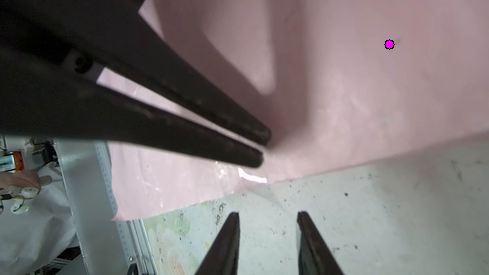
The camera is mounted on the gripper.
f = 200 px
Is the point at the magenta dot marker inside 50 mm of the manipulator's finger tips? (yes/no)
no

